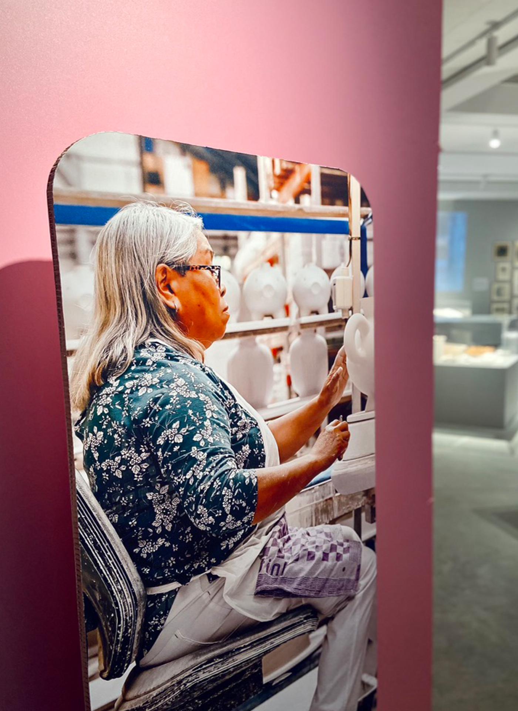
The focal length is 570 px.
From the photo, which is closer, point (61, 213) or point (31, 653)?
point (61, 213)

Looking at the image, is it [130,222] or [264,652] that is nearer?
[130,222]

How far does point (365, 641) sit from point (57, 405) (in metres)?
0.97

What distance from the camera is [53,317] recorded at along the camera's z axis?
94 cm

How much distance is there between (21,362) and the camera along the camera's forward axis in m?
0.93

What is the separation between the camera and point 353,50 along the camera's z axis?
137 cm

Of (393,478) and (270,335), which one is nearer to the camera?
(270,335)

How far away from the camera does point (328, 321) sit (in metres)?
1.23

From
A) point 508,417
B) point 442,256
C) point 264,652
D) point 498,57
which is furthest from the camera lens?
point 442,256

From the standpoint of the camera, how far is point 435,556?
13.5 feet

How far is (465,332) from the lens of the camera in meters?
8.35

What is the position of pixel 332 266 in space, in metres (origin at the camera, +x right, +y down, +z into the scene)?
(0.16, -0.19, 1.22)

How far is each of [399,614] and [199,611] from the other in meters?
0.96

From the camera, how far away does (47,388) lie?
0.96m

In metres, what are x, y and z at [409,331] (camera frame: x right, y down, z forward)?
(0.43, -0.07, 1.63)

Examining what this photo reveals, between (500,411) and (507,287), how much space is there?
14.7 feet

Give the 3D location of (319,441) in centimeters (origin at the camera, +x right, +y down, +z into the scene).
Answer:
(13, 18, 121)

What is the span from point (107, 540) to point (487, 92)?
18.8ft

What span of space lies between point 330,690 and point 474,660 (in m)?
2.17

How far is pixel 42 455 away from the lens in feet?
3.18

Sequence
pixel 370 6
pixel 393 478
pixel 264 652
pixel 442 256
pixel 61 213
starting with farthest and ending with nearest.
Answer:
pixel 442 256 > pixel 393 478 > pixel 370 6 > pixel 264 652 > pixel 61 213

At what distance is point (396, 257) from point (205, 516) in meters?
0.95

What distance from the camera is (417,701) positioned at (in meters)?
1.80
